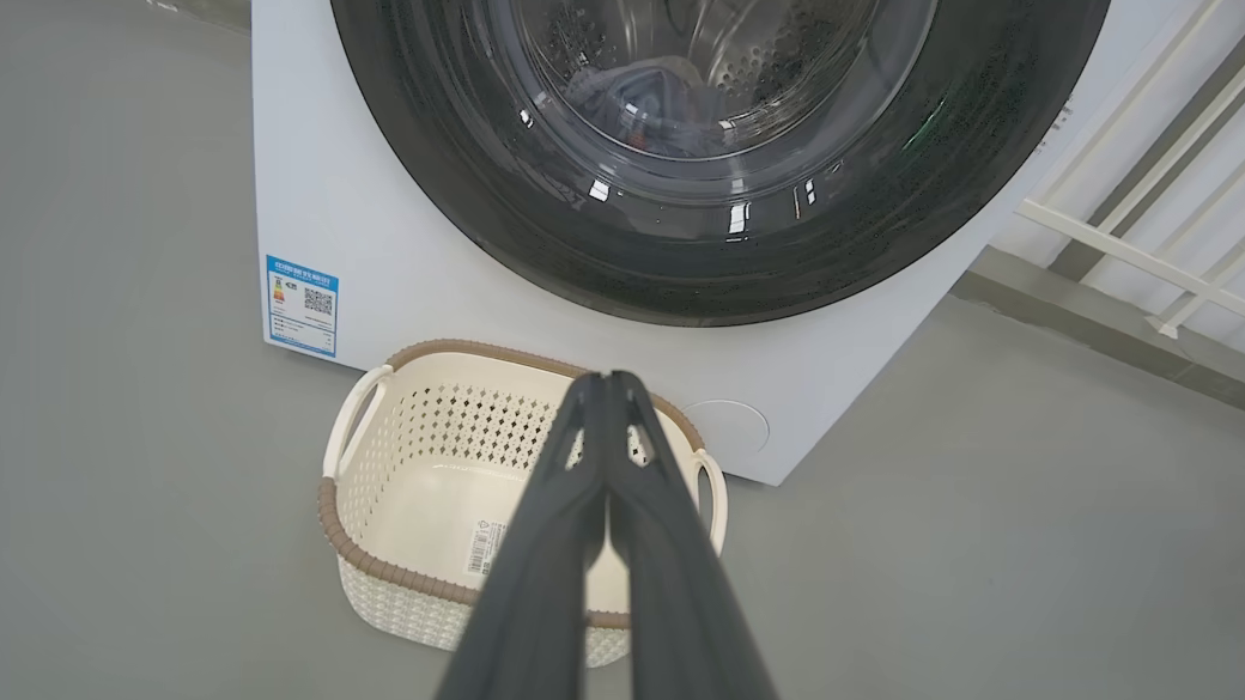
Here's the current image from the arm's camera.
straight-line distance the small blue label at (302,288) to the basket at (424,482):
21 cm
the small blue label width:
6 cm
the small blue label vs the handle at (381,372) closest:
The handle
